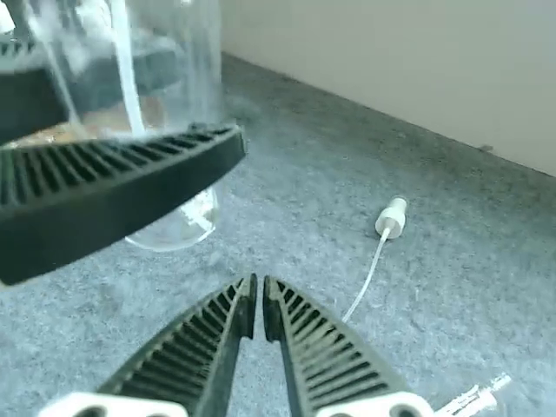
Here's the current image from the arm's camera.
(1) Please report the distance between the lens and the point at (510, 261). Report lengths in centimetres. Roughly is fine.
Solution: 34
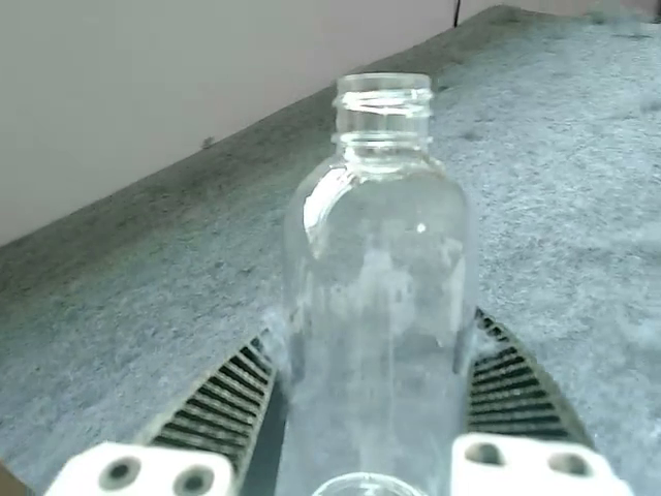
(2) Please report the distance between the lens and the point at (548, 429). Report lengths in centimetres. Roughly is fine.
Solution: 8
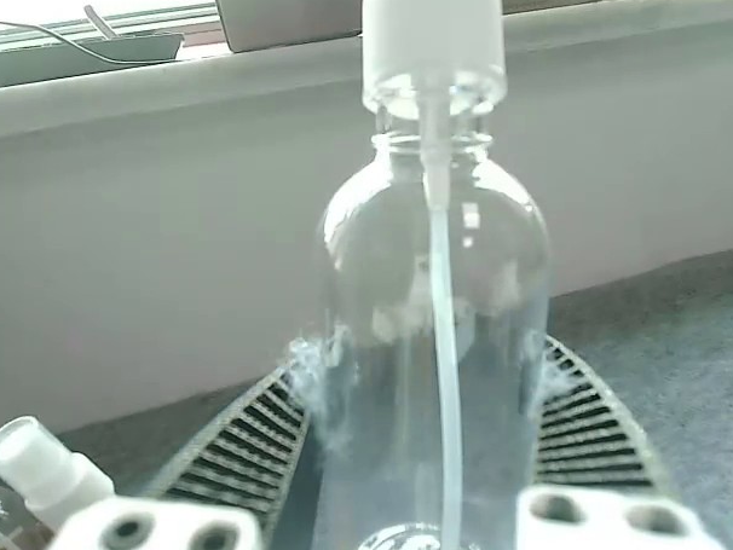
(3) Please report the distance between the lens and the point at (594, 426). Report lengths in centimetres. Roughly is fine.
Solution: 9
